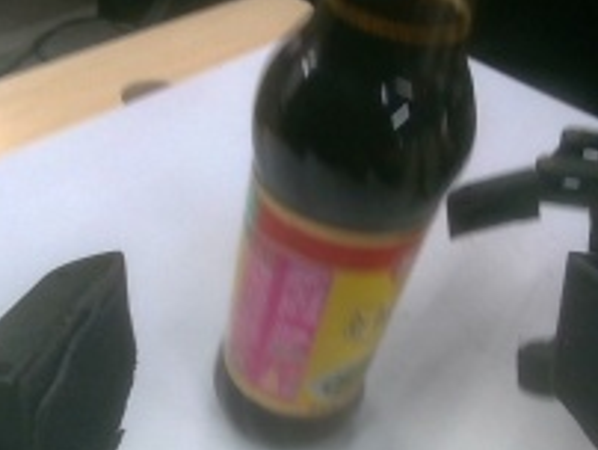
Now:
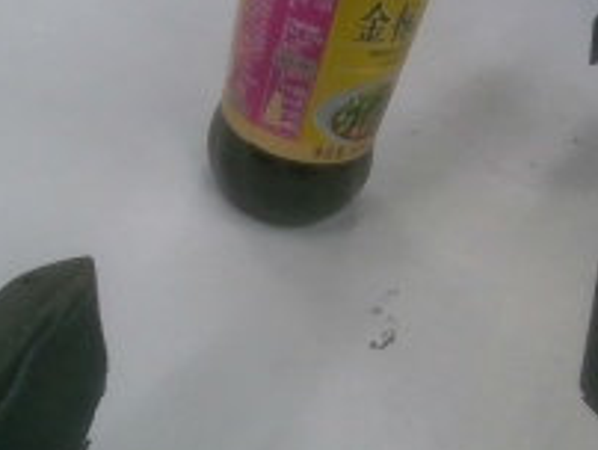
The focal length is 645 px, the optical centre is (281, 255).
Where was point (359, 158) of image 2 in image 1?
[350, 402]
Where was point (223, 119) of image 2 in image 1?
[226, 371]
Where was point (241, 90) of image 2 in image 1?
[240, 359]
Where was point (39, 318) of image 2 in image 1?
on the gripper
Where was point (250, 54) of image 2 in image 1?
[246, 338]
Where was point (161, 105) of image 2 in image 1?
[171, 318]
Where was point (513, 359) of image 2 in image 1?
out of view
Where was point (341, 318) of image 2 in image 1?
out of view
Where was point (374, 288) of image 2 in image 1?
out of view
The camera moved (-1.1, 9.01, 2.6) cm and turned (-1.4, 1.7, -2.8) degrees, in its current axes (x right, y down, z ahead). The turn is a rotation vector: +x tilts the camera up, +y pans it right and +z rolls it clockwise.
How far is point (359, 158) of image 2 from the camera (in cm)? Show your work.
Match in image 1: (350, 402)
Lens distortion: small
With the camera's turn undone = (350, 402) rotated by (1.4, -1.7, 2.8) degrees = (324, 388)
Disparity in y = 388 - 158 = 230 px
Pixels from centre = 388 - 255 = 133 px
Depth = (focal length · move down - pixels from centre · move ahead) / disparity = (645 · 9.01 - 133 · 2.6) / 230 = (5811.45 - 345.8) / 230 = 5465.65 / 230 = 23.8 cm
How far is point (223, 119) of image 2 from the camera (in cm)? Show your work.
Match in image 1: (226, 371)
Lens distortion: small
With the camera's turn undone = (226, 371) rotated by (1.4, -1.7, 2.8) degrees = (202, 352)
Disparity in y = 352 - 119 = 233 px
Pixels from centre = 352 - 255 = 97 px
Depth = (focal length · move down - pixels from centre · move ahead) / disparity = (645 · 9.01 - 97 · 2.6) / 233 = (5811.45 - 252.2) / 233 = 5559.25 / 233 = 23.9 cm
